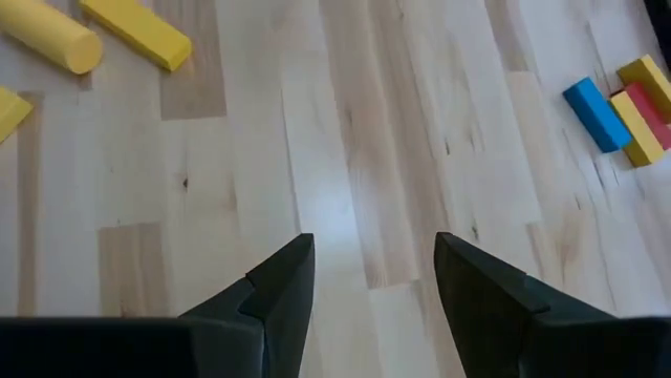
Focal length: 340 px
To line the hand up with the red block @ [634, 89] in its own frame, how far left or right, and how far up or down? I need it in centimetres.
right by 29 and up by 3
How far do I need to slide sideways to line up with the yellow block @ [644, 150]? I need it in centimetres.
right by 29
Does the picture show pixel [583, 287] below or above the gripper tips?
below
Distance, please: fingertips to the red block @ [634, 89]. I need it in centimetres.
40
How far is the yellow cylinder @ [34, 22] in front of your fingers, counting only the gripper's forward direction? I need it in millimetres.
141
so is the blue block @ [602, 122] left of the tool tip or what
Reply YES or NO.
NO
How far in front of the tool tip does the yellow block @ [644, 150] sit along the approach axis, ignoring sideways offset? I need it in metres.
0.23
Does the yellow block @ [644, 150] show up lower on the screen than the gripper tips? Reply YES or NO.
NO
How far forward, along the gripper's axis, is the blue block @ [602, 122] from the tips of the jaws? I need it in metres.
0.24
